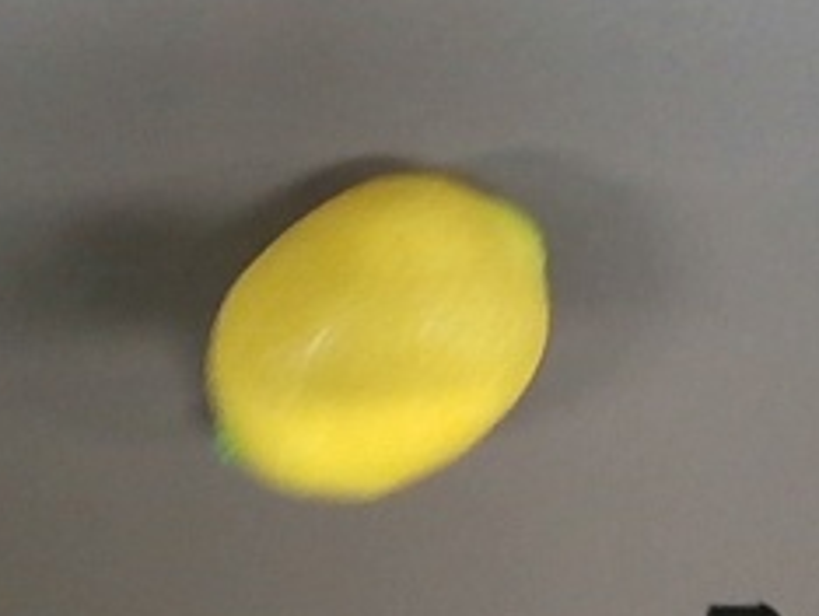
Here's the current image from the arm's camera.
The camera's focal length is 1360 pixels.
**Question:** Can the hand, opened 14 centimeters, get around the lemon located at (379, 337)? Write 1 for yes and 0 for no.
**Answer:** 1

